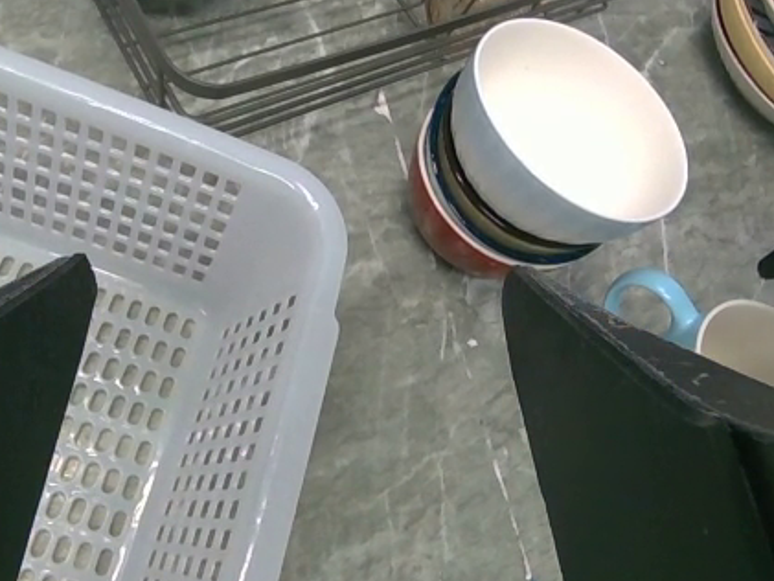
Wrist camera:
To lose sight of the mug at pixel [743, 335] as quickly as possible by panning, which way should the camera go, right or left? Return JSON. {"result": "left"}
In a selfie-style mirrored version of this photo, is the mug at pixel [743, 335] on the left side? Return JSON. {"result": "yes"}
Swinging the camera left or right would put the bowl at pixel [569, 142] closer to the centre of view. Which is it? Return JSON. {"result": "right"}
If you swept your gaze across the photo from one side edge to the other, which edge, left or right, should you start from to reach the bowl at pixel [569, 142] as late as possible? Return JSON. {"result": "left"}
